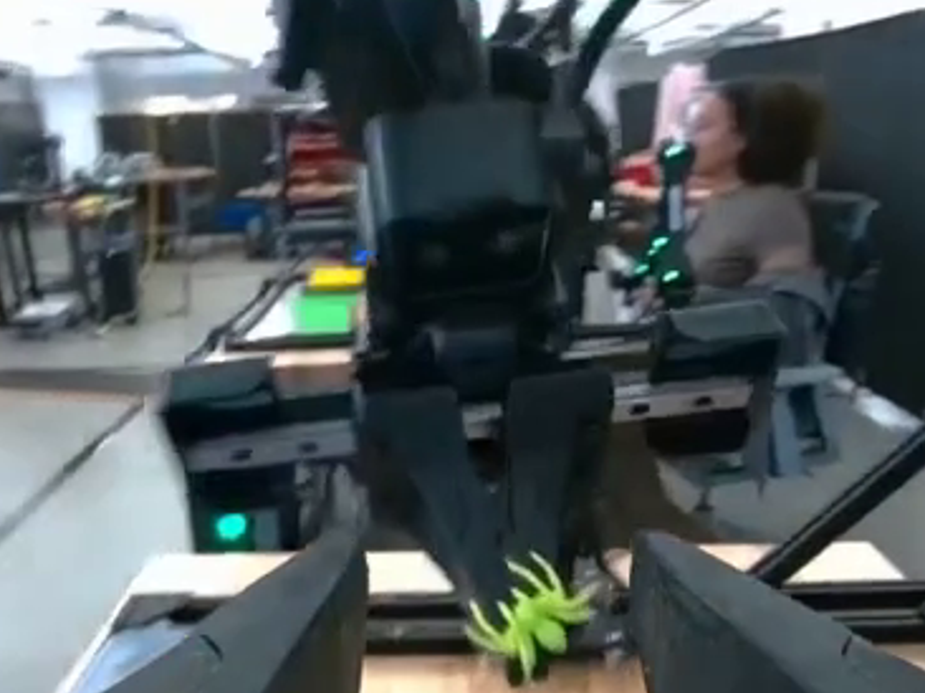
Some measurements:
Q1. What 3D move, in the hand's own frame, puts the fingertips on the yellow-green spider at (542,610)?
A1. Move the gripper 17 millimetres right, 56 millimetres down and 78 millimetres forward.

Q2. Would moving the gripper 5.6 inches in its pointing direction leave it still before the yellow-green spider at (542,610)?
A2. No.

